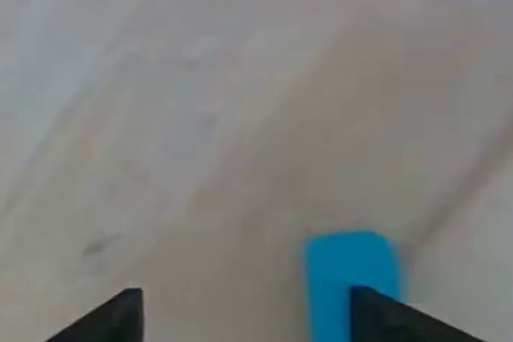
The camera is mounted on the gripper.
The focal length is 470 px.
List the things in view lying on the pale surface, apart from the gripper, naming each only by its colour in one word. Blue
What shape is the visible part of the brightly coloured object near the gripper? It looks like a rectangle with rounded corners.
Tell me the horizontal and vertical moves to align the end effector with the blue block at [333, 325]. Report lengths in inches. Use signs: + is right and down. [1.0, 0.5]
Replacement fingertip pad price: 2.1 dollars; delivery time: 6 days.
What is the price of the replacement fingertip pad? The replacement fingertip pad costs 2.1 dollars.
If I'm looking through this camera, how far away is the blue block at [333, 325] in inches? 4.8
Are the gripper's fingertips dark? Yes, they are dark.
